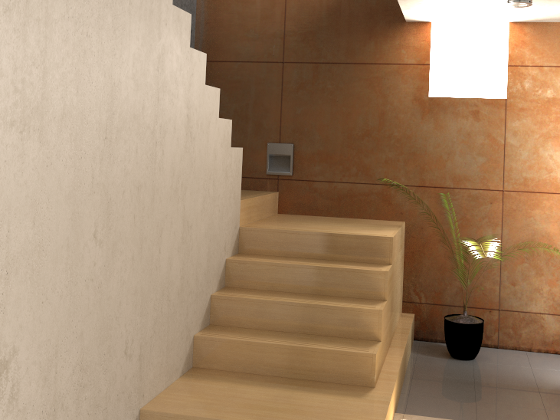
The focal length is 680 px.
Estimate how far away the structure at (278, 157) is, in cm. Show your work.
Opposite edges: (280, 143), (280, 174)
True span ≈ 26.4 cm
Span in pixels = 174 - 143 = 31 px
Depth = focal length * true span / span in pixels = 680 * 26.4 / 31 = 579.1 cm
